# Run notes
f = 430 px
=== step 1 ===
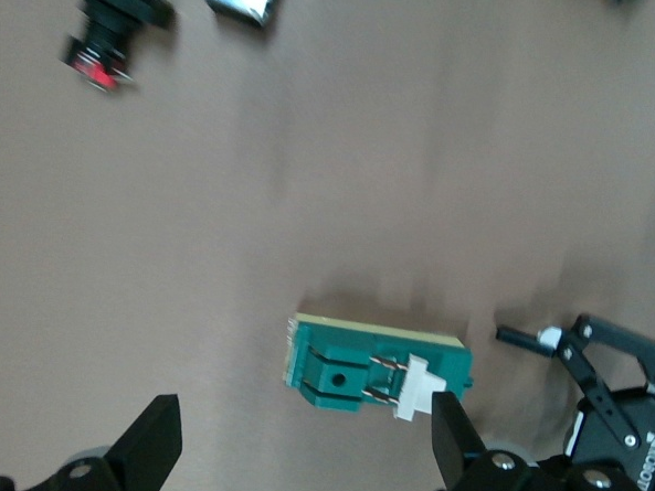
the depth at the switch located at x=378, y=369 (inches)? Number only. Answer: 10.6
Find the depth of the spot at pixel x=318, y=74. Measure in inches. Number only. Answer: 10.5
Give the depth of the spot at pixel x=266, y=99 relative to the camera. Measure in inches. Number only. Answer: 10.5
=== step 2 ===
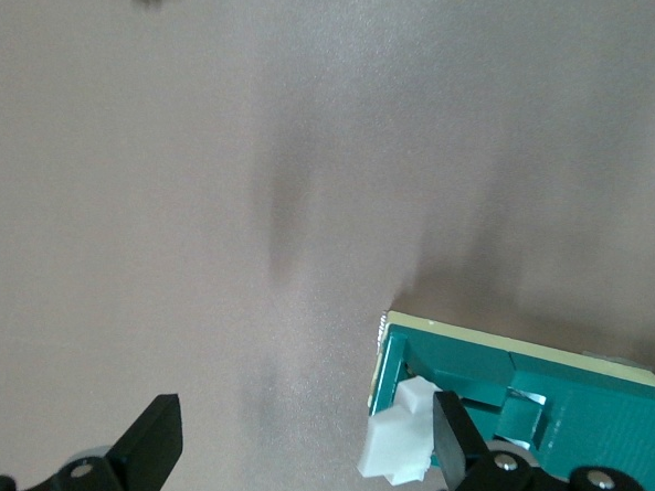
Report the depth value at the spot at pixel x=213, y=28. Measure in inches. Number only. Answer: 7.4
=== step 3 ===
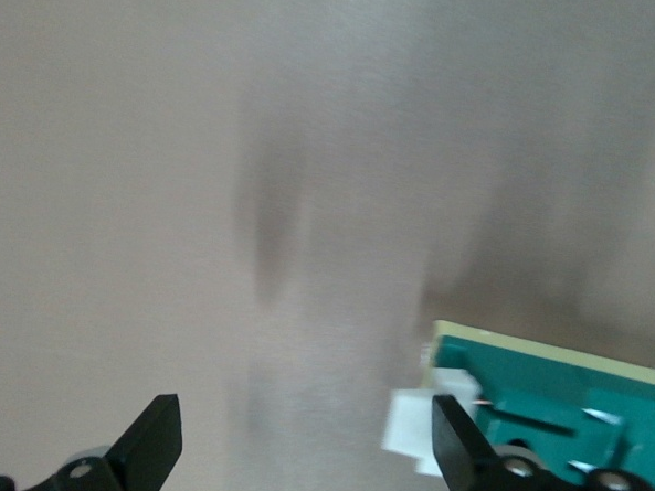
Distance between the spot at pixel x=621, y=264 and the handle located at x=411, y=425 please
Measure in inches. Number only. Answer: 4.0
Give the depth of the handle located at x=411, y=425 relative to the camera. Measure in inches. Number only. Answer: 6.1
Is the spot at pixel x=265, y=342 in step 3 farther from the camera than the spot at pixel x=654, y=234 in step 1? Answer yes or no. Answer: No
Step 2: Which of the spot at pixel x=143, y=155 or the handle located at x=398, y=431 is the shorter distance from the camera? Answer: handle located at x=398, y=431
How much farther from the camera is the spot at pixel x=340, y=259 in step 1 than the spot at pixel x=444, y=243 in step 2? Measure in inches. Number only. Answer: 3.9
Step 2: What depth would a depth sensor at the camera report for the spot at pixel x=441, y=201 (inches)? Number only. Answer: 7.3
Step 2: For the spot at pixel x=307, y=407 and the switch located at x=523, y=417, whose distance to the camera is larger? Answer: spot at pixel x=307, y=407
